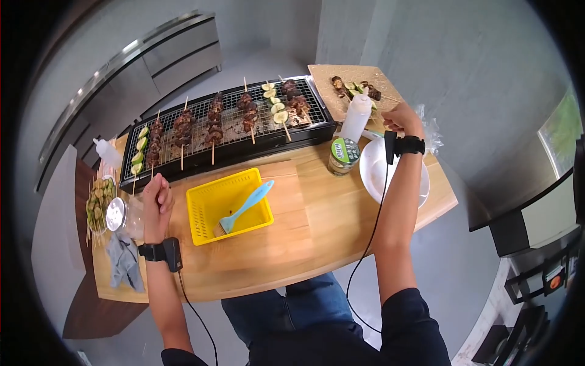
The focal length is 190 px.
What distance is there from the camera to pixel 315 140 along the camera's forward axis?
1.592 ft

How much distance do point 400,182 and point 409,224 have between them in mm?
81

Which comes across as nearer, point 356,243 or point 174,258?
point 174,258

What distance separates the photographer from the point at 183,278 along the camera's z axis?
31.2 cm

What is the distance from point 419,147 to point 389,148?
71 mm

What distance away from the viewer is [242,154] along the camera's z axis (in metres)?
0.455

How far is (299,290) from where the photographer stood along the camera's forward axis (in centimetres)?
49.5

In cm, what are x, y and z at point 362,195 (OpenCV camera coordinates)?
(14.2, 3.5, 42.6)

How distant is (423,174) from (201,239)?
532mm

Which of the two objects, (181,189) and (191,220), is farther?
(181,189)

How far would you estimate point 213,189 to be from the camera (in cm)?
35.1

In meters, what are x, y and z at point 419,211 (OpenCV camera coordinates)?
(0.288, 0.076, 0.391)

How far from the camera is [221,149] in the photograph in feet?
1.481

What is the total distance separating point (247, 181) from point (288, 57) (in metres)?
2.161

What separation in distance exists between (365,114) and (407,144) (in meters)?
0.106

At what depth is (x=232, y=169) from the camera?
0.428 meters

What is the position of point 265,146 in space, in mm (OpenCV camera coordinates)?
(-91, -88, 465)

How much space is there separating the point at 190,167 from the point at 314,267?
0.385m

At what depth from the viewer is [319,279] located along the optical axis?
499 mm

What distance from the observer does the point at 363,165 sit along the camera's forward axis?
42.2 cm
